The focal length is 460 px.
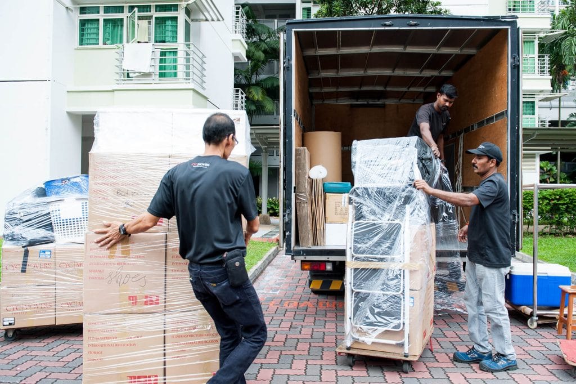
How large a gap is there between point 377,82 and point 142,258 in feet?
18.3

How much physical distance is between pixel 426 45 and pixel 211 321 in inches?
186

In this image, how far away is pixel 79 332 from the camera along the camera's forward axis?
15.6ft

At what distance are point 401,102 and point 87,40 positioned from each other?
896 centimetres

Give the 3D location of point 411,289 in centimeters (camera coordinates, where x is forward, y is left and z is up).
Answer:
(357, -96, -76)

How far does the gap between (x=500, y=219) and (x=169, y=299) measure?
2.67m

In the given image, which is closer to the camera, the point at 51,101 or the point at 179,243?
the point at 179,243

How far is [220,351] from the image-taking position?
3008mm

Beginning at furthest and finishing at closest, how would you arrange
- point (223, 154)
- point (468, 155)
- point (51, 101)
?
point (51, 101) → point (468, 155) → point (223, 154)

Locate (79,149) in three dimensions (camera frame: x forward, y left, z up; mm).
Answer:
(12578, 5726, 1167)

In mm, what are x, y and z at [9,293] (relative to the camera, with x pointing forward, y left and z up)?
(4371, 2656, -964)

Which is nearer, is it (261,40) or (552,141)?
(552,141)

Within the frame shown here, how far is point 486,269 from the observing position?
3721 mm

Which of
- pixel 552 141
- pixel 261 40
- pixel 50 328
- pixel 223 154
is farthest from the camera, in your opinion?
pixel 261 40

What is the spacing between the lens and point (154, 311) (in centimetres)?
318

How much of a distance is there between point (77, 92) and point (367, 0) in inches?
311

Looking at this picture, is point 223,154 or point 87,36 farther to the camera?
point 87,36

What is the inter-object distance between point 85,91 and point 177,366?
1068 cm

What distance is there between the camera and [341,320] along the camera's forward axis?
5195 millimetres

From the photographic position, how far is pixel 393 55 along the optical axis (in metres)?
6.48

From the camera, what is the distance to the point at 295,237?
17.0ft

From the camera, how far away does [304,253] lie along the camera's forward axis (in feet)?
16.4

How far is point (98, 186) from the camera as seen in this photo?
129 inches
